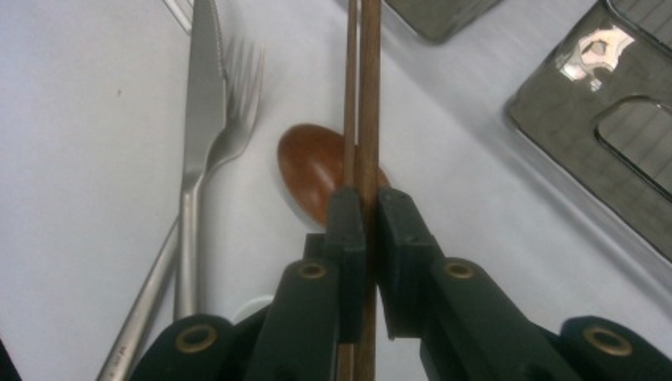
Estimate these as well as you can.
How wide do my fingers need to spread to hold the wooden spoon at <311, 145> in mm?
approx. 28 mm
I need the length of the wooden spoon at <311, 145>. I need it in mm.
approx. 44 mm
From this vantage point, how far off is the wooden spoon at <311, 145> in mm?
approx. 162 mm
